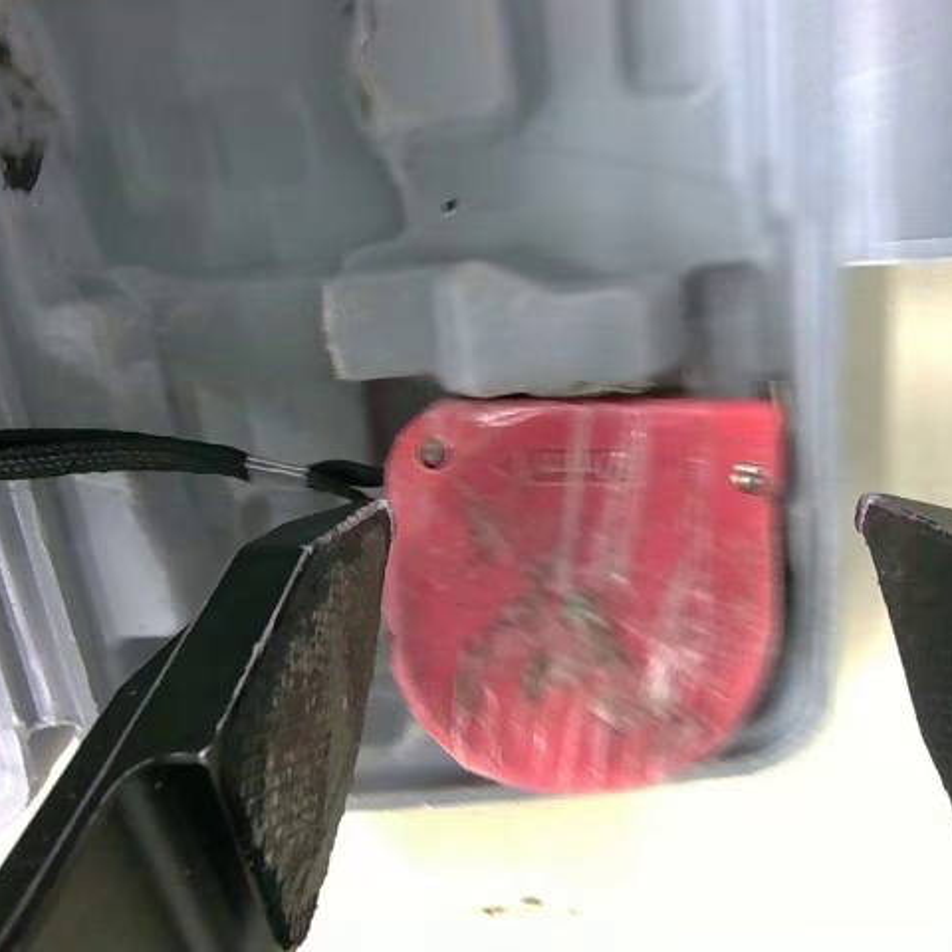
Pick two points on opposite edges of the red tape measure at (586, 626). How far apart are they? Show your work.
True size ≈ 5.7 cm
Edge pixels: (586, 399), (586, 792)
Apparent size = 792 − 399 = 393 px
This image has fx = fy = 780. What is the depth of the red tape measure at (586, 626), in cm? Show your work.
Distance from the camera = focal length × true size ÷ apparent size = 780 × 5.7 ÷ 393 = 11.3 cm
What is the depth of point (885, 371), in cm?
12.2
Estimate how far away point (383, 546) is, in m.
0.10
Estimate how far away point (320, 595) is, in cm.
7.3
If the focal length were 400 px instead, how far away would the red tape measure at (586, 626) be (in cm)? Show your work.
Distance from the camera = focal length × true size ÷ apparent size = 400 × 5.7 ÷ 393 = 5.8 cm
